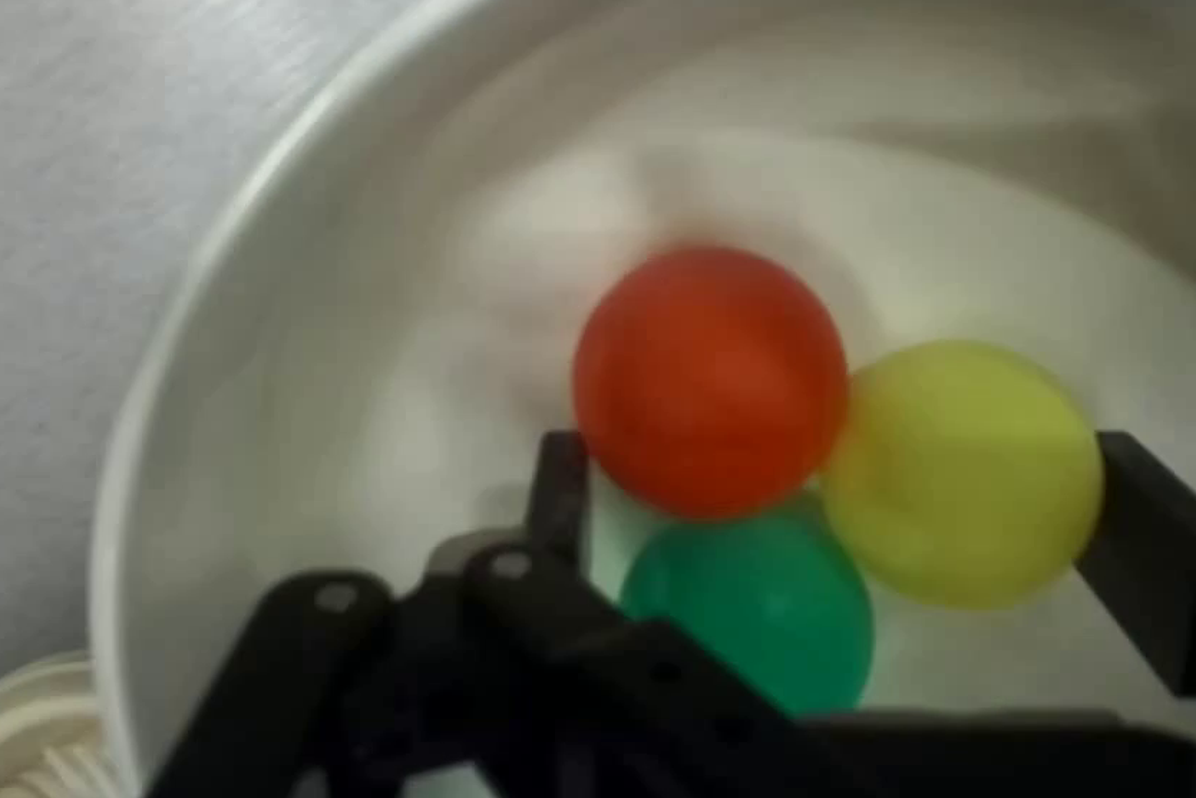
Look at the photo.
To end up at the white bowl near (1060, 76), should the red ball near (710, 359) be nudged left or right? right
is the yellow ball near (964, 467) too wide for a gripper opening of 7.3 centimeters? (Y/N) N
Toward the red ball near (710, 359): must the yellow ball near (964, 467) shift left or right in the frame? left
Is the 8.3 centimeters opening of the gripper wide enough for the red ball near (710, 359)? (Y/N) Y
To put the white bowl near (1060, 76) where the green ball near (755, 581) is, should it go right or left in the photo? left
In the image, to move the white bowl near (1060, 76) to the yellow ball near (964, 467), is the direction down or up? down
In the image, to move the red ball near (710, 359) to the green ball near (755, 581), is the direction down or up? down
